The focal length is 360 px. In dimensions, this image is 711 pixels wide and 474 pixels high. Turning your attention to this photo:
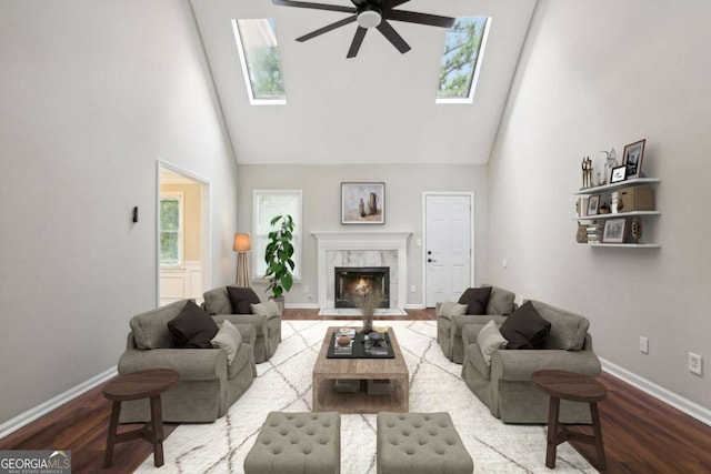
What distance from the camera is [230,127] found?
20.8 ft

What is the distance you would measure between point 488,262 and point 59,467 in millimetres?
6460

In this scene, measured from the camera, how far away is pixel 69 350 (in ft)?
9.72

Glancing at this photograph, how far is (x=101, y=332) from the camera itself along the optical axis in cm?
333

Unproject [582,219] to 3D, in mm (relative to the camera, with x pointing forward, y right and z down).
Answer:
(3859, 2442, -191)

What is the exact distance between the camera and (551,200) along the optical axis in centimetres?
464

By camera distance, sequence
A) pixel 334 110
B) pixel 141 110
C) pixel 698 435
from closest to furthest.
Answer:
1. pixel 698 435
2. pixel 141 110
3. pixel 334 110

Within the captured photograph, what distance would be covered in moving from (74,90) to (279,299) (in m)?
4.05

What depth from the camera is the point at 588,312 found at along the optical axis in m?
3.97

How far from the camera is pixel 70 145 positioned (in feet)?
9.70

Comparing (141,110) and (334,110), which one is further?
(334,110)

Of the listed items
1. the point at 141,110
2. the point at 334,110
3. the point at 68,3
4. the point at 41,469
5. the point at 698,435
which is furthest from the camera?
the point at 334,110

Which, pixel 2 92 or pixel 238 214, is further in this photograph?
pixel 238 214

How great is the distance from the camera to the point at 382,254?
22.2 feet

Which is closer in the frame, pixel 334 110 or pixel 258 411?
pixel 258 411

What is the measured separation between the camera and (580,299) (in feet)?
13.4

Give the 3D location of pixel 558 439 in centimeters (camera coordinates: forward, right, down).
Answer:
(214, 121, 120)

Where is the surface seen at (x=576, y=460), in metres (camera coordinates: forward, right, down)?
(2.18, 1.34, 1.35)

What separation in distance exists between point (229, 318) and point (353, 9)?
3.17 m

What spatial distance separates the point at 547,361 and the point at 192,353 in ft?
8.31

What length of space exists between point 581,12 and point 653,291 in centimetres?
307

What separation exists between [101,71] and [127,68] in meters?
0.38

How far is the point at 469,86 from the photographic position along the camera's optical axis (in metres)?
5.98
